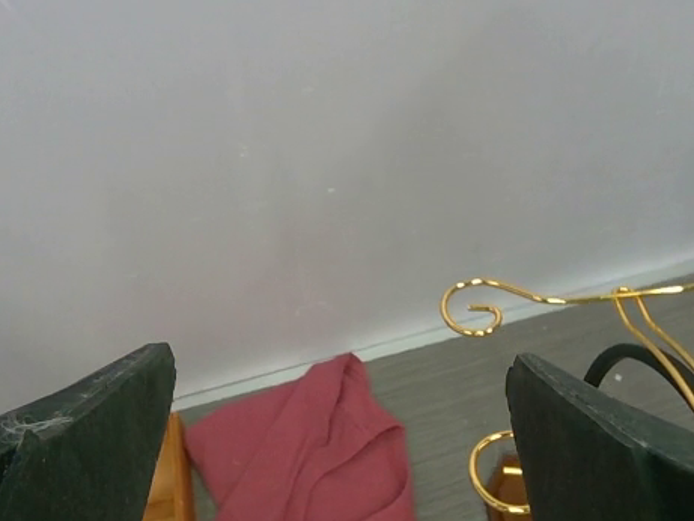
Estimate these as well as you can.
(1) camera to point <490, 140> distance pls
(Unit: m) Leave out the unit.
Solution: 0.540
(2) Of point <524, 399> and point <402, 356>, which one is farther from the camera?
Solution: point <402, 356>
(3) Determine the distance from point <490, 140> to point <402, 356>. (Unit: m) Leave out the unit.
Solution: 0.267
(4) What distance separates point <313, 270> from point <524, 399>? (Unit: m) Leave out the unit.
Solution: 0.468
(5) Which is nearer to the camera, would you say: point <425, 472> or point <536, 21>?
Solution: point <536, 21>
